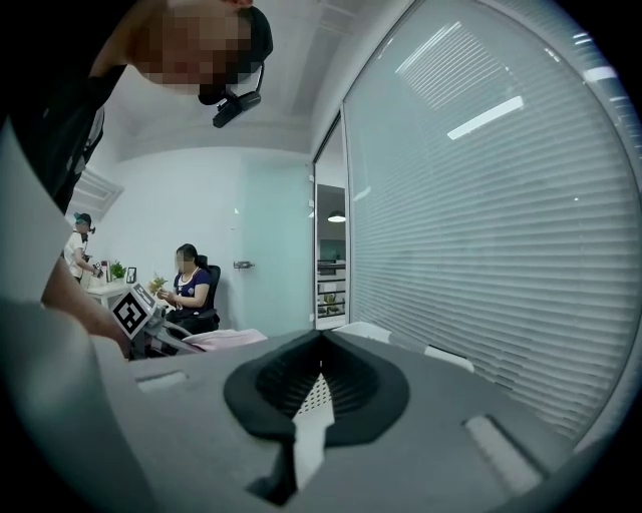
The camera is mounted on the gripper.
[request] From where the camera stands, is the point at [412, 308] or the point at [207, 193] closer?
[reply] The point at [412, 308]
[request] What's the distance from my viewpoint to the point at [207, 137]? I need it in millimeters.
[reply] About 1518 millimetres
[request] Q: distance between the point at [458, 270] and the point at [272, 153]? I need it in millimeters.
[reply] About 2249 millimetres
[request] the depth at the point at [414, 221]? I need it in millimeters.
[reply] About 507 millimetres
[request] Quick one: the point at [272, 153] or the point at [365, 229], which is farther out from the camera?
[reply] The point at [272, 153]
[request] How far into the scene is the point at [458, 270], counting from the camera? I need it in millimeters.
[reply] About 350 millimetres
